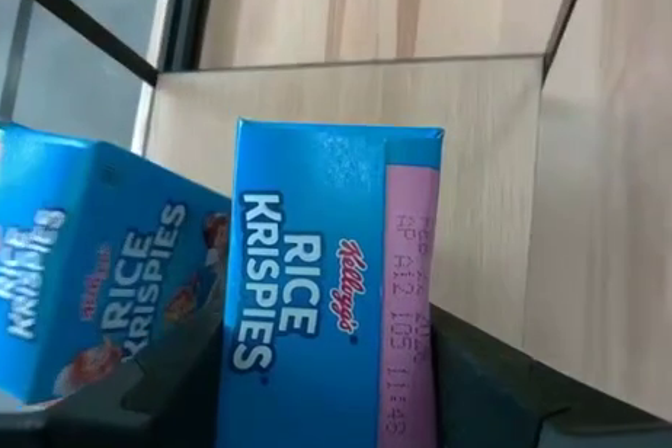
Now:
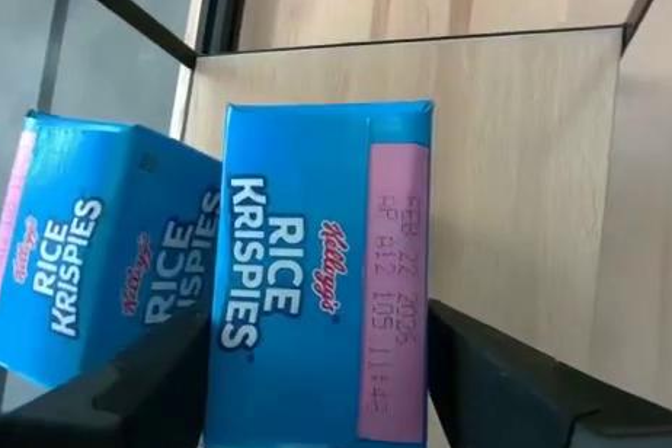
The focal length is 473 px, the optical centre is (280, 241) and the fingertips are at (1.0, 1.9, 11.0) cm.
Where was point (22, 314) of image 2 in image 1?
out of view
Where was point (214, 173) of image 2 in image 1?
[175, 188]
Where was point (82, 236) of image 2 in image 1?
[43, 244]
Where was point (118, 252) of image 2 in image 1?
[78, 260]
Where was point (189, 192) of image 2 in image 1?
[149, 205]
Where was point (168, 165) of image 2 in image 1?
[129, 178]
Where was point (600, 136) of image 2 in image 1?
[526, 155]
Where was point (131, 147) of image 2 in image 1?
[95, 161]
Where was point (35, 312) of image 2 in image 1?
out of view
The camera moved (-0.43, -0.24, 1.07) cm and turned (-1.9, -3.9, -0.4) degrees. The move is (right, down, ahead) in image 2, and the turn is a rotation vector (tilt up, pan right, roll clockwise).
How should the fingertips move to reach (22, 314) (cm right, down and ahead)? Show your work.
Match in image 1: out of view, so can't triangulate
Estimated depth ≈ 11.9 cm
Right of the camera = (x - centre x) × depth / focal length = (22 - 280) × 11.9 / 473 = -6.5 cm
Down from the camera = (y - centre y) × depth / focal length = (314 - 241) × 11.9 / 473 = 1.8 cm
From the fingertips = (right, down, depth) - fingertips = (-6.5, 1.8, 11.9) - (1.0, 1.9, 11.0) = (-7.5, -0.1, 0.9) cm
Between the fingers? no
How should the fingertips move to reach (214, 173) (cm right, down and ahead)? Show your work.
Match in image 1: (175, 188)
Lens distortion: small
Without the rotation = (175, 188) rotated by (1.9, 3.9, 0.4) degrees = (208, 172)
Shift in x = 208 - 214 = -6 px, too small to triangulate
Estimated depth ≈ 14.0 cm
Right of the camera = (x - centre x) × depth / focal length = (214 - 280) × 14.0 / 473 = -2.0 cm
Down from the camera = (y - centre y) × depth / focal length = (173 - 241) × 14.0 / 473 = -2.0 cm
From the fingertips = (right, down, depth) - fingertips = (-2.0, -2.0, 14.0) - (1.0, 1.9, 11.0) = (-3.0, -3.9, 3.0) cm
Between the fingers? no
